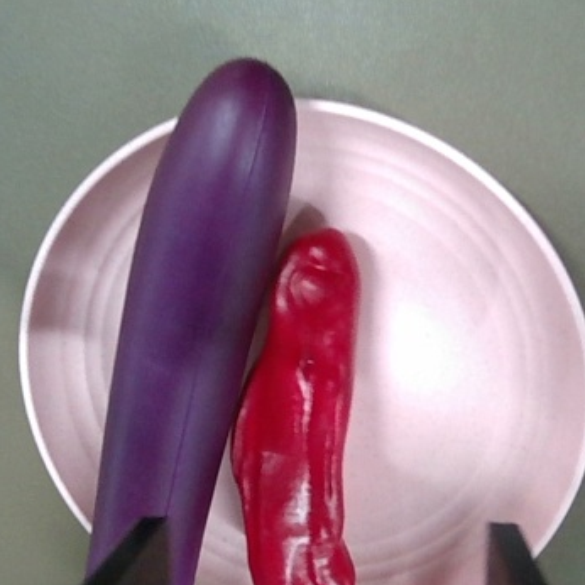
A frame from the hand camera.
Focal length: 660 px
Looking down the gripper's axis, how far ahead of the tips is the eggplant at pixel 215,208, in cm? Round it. about 2cm
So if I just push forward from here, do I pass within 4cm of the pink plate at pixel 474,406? no
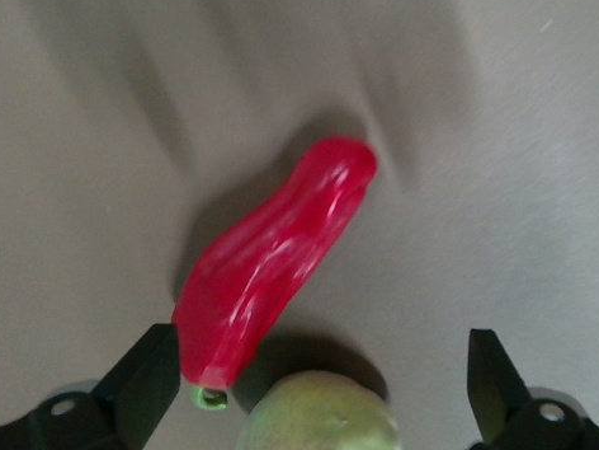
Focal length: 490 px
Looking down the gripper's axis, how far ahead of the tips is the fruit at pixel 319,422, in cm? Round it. about 5cm
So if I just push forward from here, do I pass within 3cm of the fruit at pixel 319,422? no
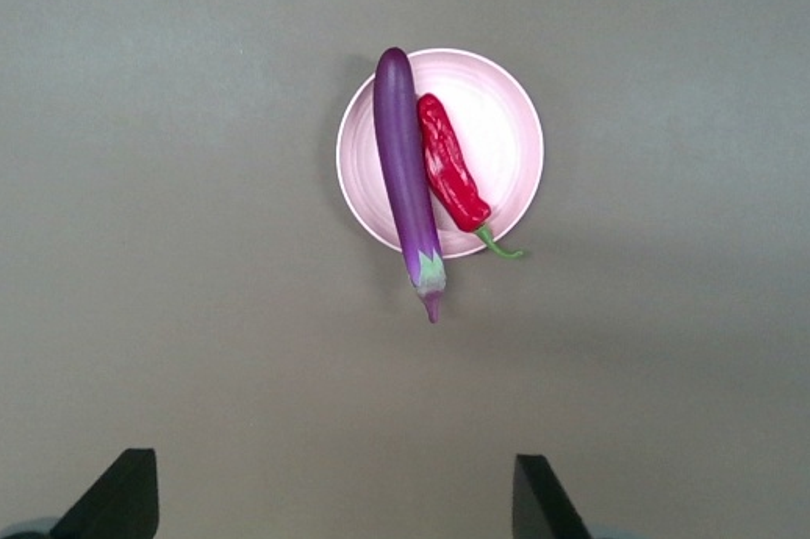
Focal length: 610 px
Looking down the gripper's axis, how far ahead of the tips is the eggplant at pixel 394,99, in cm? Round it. about 39cm
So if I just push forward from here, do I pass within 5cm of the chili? no
